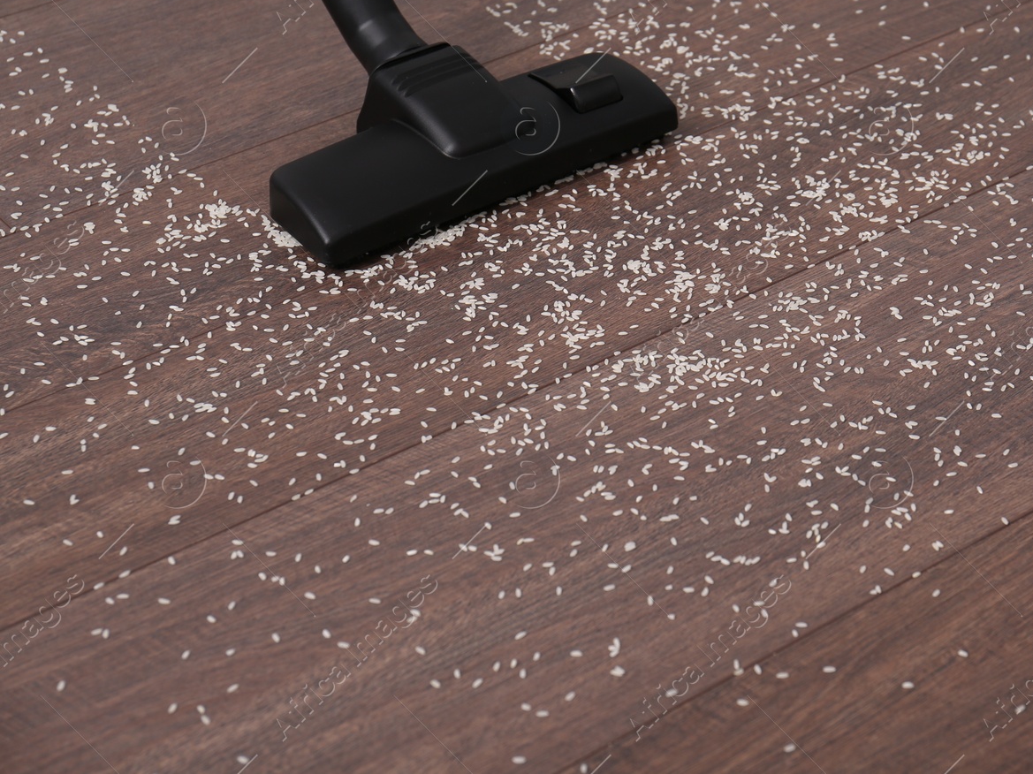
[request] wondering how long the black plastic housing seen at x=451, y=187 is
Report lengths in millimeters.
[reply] 260 millimeters.
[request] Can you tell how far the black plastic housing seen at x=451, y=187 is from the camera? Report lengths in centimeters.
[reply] 125 centimeters.
